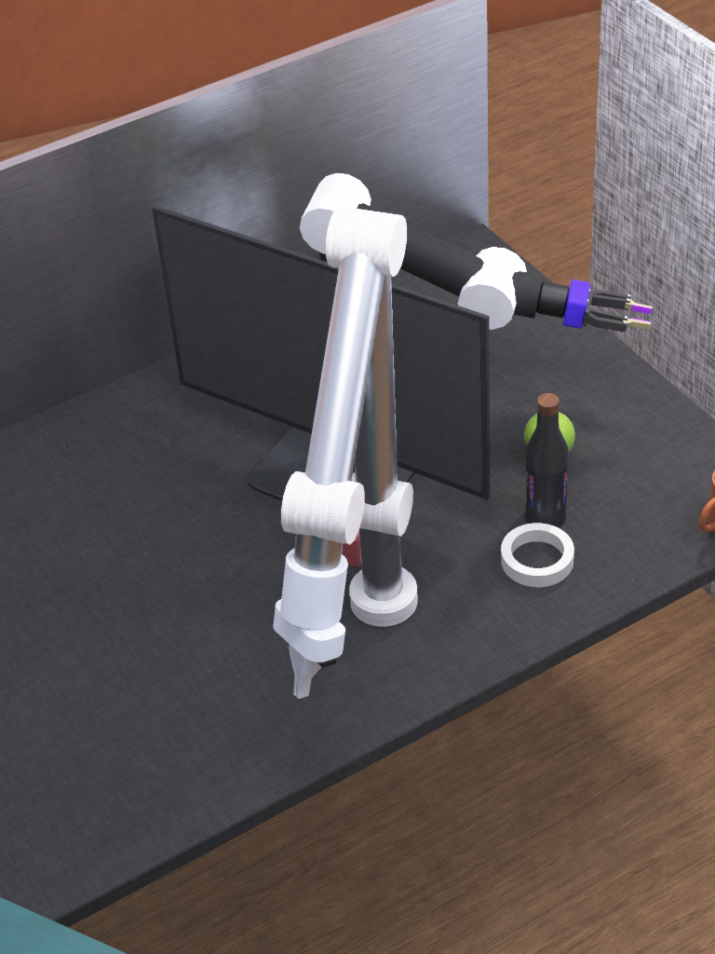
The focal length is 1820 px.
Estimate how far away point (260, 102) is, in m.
2.80
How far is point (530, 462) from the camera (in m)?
2.59
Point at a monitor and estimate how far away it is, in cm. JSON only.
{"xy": [277, 343], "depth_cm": 264.3}
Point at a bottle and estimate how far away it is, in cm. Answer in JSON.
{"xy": [546, 467], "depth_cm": 258.0}
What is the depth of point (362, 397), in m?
2.14
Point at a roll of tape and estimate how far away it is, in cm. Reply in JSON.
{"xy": [537, 574], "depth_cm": 257.8}
